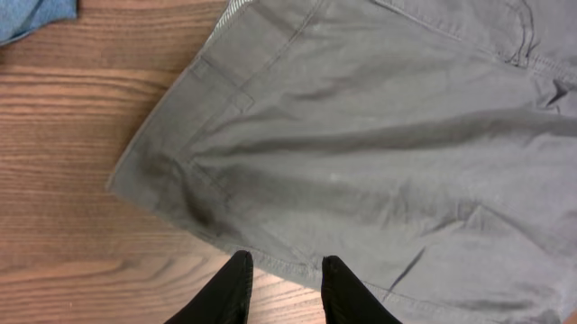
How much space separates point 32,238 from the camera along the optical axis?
0.242 m

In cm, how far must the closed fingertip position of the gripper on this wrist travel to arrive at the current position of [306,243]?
18.6

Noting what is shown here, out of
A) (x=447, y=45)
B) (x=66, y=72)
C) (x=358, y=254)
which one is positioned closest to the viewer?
(x=66, y=72)

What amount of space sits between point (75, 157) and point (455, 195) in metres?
0.339

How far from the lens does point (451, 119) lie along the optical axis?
25.8 centimetres

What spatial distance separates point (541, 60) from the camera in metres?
0.253

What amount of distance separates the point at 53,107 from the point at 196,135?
0.105m

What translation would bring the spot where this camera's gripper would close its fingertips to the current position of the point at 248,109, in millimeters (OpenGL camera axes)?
(-31, 76, -138)

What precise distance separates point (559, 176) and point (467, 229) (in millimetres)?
105

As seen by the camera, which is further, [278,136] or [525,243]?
[525,243]

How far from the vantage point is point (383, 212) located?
278 millimetres

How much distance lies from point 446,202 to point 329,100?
0.522ft

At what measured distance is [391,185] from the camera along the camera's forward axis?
0.272 meters

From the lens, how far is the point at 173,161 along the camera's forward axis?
0.237m

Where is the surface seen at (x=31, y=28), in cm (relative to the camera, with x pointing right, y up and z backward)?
(-17.3, 9.0, -19.4)

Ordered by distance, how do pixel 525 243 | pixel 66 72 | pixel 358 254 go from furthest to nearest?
pixel 525 243
pixel 358 254
pixel 66 72

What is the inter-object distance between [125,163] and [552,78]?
37.4 cm

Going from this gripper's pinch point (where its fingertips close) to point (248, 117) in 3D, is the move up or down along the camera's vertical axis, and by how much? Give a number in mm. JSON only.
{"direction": "up", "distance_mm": 70}

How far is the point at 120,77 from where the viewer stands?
215 mm

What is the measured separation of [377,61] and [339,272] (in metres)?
0.201

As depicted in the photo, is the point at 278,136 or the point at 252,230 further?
the point at 252,230

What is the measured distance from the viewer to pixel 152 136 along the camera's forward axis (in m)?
0.229

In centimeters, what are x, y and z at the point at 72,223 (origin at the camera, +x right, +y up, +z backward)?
(-18.1, -5.1, -24.2)

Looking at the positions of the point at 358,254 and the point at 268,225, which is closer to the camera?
the point at 268,225

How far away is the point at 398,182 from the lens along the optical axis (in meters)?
0.272

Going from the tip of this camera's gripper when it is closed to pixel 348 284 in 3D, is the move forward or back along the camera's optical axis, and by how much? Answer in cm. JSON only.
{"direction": "back", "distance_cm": 2.4}

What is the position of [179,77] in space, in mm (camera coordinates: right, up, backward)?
(-82, 64, -220)
